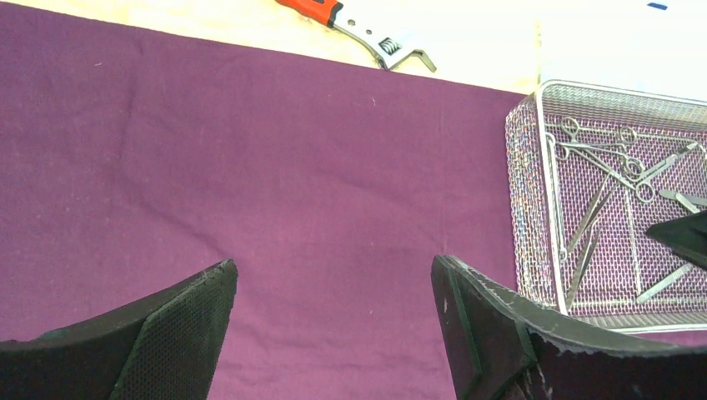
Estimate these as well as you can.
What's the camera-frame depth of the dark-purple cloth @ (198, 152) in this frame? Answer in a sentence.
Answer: The dark-purple cloth sits about 32.7 cm away.
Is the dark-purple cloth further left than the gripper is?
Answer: Yes
